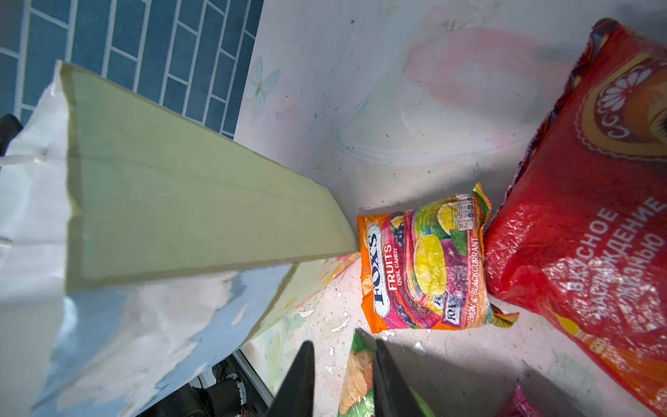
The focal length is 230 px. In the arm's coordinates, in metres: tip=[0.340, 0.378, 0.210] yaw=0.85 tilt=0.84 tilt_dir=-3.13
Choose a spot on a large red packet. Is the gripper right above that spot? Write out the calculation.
Large red packet: pixel (575, 240)
Spot straight below the gripper: (435, 295)
Offset right in the picture ≈ 0.089 m
Offset up in the picture ≈ 0.044 m
Picture right, in the arm's axes = (cos(yaw), sin(yaw)) = (cos(0.85), sin(0.85)) = (0.660, 0.751)
Picture up, in the arm's axes = (-sin(yaw), cos(yaw)) = (-0.751, 0.660)
Move = offset right × picture right + offset up × picture up = 0.089 × (0.660, 0.751) + 0.044 × (-0.751, 0.660) = (0.026, 0.096) m
Goal = tip + move = (0.340, 0.378) + (0.026, 0.096) = (0.366, 0.474) m
Distance to move = √(0.026² + 0.096²) = 0.099 m
Lined up (within 0.02 m)? 0.099 ≥ 0.02, so no
